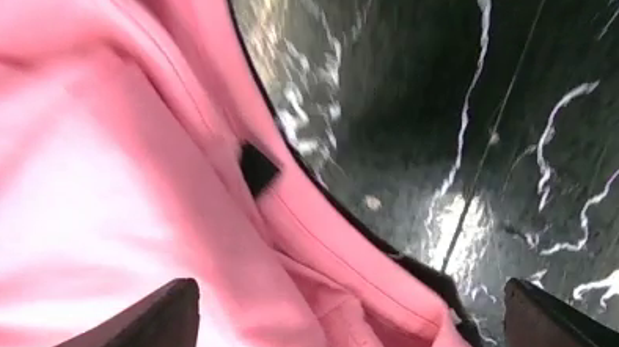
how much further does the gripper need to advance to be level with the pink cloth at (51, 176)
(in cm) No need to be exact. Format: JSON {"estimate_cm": 5}
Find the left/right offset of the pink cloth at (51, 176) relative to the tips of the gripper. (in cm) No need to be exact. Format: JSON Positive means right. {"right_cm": -9}
